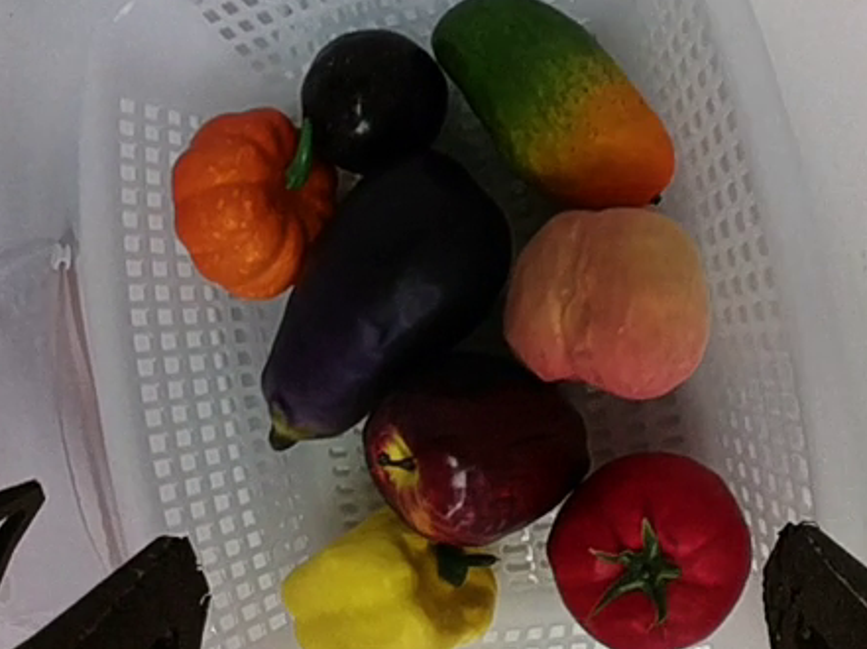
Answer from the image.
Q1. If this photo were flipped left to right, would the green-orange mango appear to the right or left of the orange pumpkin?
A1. left

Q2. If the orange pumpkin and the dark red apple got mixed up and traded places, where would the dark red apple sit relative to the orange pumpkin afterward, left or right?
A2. left

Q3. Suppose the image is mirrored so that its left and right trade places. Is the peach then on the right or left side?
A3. left

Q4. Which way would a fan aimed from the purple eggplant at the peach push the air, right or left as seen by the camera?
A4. right

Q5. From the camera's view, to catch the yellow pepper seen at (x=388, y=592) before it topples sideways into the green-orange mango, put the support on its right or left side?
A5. right

